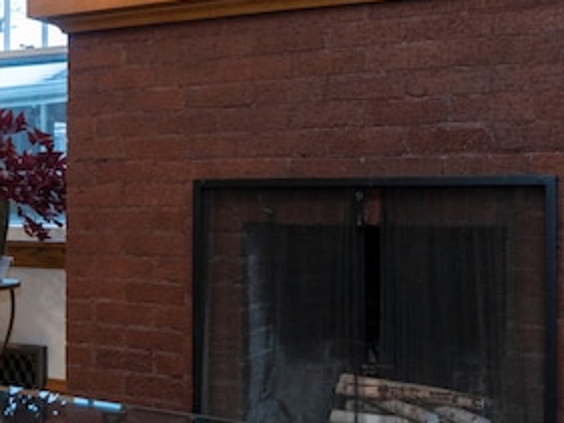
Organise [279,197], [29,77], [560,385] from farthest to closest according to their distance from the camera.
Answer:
[29,77] > [279,197] > [560,385]

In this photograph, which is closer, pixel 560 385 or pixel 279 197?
pixel 560 385

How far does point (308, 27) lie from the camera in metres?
2.14

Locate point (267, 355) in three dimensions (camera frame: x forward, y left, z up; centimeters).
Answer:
(222, 4, -41)

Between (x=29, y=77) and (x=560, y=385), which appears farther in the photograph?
(x=29, y=77)

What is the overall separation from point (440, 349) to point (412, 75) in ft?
2.36

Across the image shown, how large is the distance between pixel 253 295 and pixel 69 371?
0.70 m

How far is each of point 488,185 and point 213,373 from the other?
968 millimetres

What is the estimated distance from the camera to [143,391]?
2381 mm

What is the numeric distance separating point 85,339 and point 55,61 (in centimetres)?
146

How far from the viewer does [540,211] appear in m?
1.87

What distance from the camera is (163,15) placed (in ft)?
7.60

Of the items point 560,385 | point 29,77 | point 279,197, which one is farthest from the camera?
point 29,77

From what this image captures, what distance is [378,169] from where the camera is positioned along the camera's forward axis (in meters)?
2.06

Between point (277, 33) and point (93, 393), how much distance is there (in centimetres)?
124

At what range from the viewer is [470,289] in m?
1.94

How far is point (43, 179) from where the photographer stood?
2.96m

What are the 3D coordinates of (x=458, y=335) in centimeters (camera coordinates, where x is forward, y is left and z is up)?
(196, -45, -32)

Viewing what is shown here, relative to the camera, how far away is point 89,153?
2477mm

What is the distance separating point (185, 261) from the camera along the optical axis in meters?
2.32

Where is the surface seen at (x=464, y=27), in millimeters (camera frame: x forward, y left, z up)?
(1952, -468, 472)

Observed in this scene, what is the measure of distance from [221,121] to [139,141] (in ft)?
0.95
